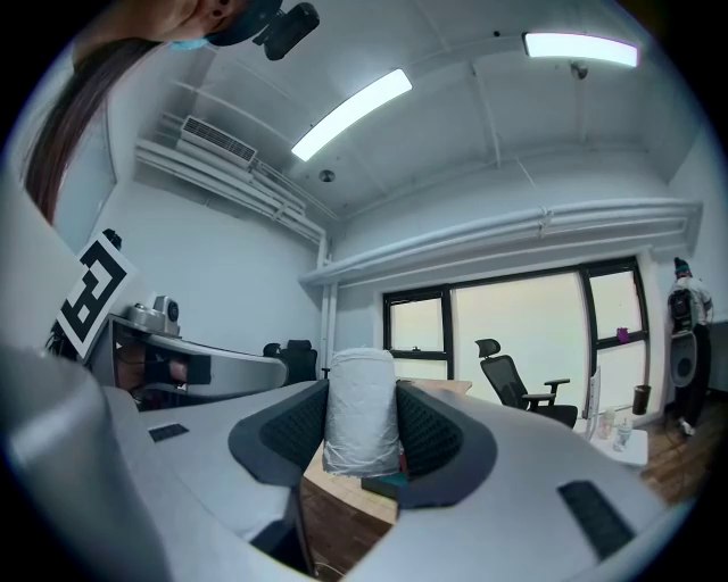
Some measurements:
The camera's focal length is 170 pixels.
**Question:** What's the distance from my viewpoint to point <494, 177>?
A: 680 centimeters
B: 150 centimeters
C: 319 centimeters
**Answer:** B

**Question:** What's the distance from my viewpoint to point <253, 312>?
A: 193 centimeters
B: 284 centimeters
C: 131 centimeters
D: 89 centimeters
**Answer:** A

**Question:** What's the distance from my viewpoint to point <440, 157>?
A: 116 centimeters
B: 51 centimeters
C: 77 centimeters
D: 175 centimeters
**Answer:** D

**Question:** What's the distance from my viewpoint to point <360, 206>?
A: 264 centimeters
B: 163 centimeters
**Answer:** A

**Question:** What's the distance from my viewpoint to point <229, 235>?
A: 89 centimeters
B: 175 centimeters
C: 45 centimeters
D: 23 centimeters
**Answer:** B

